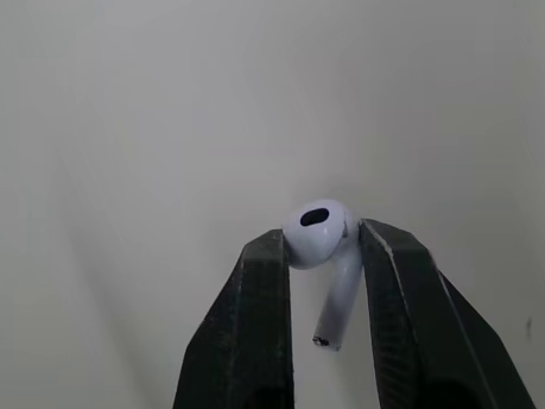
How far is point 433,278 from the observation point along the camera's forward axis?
0.236 ft

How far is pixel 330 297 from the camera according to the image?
0.10 metres

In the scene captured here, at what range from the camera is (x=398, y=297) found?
71mm

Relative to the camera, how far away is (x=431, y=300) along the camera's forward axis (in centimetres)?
6.9

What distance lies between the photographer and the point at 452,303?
0.224 ft

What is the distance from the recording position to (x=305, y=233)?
0.316 ft

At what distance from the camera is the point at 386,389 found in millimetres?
76

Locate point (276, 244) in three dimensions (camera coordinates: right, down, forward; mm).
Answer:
(1, 7, 85)

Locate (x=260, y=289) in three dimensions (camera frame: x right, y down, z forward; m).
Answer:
(-0.002, 0.013, 0.073)

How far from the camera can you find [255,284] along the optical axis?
74 millimetres

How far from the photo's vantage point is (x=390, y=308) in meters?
0.07
